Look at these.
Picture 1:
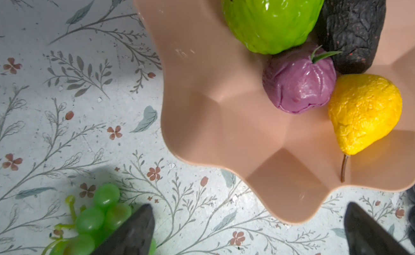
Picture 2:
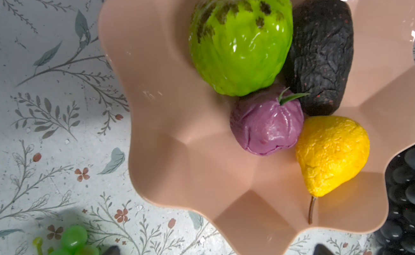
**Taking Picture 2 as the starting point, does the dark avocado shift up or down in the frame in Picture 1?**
up

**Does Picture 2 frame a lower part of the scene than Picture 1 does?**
no

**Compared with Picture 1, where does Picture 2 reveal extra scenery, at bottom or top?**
top

